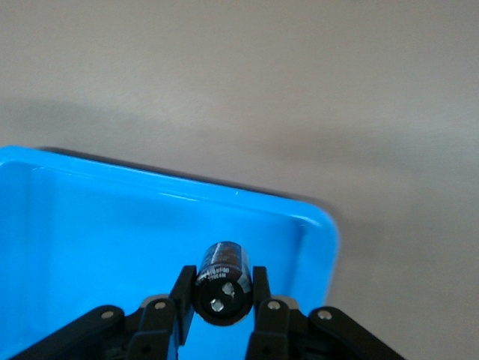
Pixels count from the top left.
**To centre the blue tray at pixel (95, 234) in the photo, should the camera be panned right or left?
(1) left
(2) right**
(1) left

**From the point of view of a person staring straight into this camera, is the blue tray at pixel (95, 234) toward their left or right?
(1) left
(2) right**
(2) right

